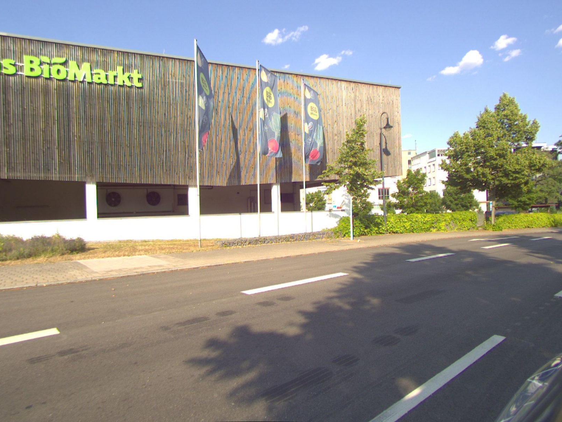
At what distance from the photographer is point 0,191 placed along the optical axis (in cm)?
1846

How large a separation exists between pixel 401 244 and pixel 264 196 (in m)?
12.3

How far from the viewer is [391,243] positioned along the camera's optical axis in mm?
15099

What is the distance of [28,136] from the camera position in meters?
13.9

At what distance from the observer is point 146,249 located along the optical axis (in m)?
12.2

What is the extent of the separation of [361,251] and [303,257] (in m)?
2.59

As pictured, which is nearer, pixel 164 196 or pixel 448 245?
pixel 448 245

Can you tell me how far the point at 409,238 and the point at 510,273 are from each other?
869cm

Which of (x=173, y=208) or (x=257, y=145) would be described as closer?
(x=257, y=145)

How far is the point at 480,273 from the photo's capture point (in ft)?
26.6

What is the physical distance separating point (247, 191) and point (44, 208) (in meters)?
12.6

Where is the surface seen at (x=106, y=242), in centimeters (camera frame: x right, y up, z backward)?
(-757, -132, -1469)

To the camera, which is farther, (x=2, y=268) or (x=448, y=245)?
(x=448, y=245)

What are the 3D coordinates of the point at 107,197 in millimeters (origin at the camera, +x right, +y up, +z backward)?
(-10415, 767, -20266)

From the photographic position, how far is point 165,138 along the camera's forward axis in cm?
1630

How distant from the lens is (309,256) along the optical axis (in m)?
10.9

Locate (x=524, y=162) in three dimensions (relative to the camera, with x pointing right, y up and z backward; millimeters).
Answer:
(15042, 2904, -22632)

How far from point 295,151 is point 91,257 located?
39.5 feet

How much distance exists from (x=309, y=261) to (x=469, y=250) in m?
6.39

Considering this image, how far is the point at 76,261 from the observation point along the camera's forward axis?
30.2ft

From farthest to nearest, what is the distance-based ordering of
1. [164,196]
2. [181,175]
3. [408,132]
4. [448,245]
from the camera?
[408,132]
[164,196]
[181,175]
[448,245]

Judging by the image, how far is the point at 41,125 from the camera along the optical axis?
1404 centimetres

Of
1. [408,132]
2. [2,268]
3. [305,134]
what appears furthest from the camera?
[408,132]
